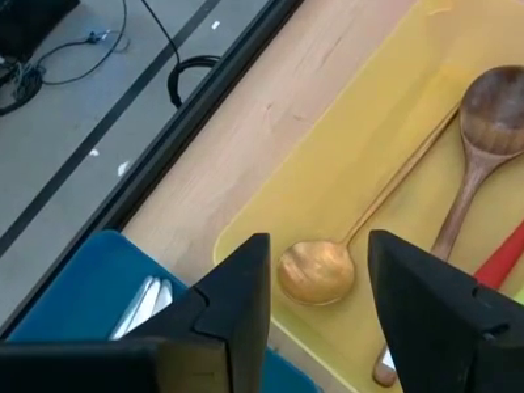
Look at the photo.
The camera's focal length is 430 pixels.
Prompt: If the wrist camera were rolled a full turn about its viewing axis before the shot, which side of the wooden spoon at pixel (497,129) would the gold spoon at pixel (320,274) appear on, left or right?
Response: Left.

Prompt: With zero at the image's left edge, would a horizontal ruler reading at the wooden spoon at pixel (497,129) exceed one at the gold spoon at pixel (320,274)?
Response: Yes.

